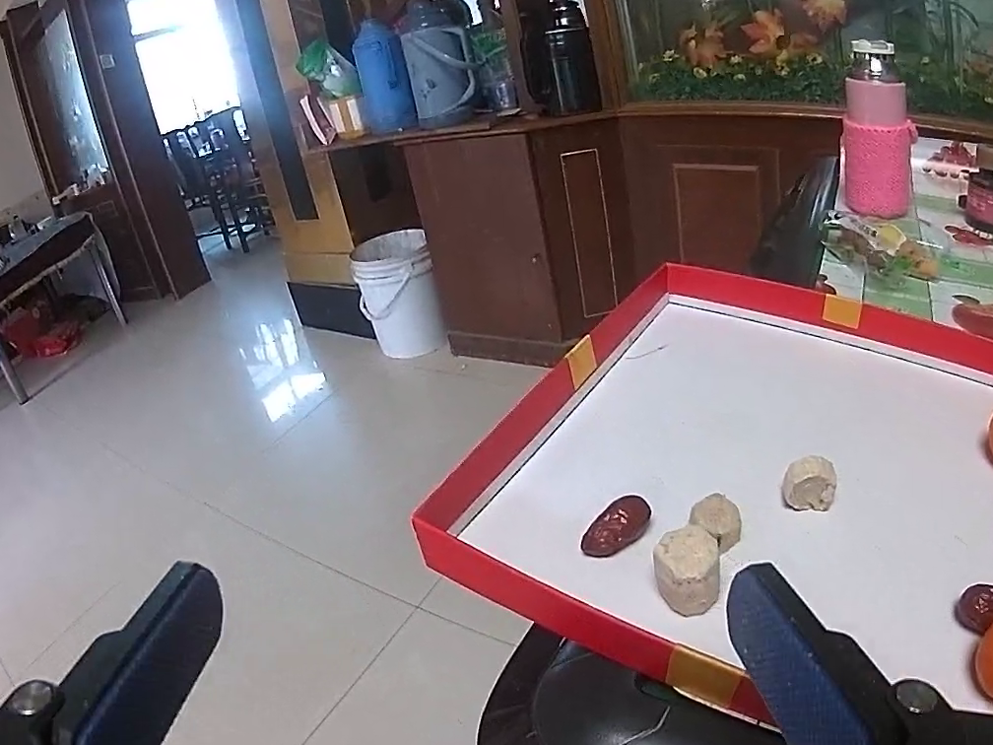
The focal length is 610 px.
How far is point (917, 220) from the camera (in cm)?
49.8
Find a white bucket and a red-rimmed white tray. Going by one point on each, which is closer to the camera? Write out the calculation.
White bucket: pixel (390, 268), depth: about 188.7 cm
Red-rimmed white tray: pixel (713, 379), depth: about 31.8 cm
Depths: 31.8 < 188.7
Closer to the camera: red-rimmed white tray
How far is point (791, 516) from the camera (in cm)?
23.1
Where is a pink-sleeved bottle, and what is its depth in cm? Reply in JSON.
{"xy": [877, 131], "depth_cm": 46.4}
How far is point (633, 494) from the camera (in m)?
0.259
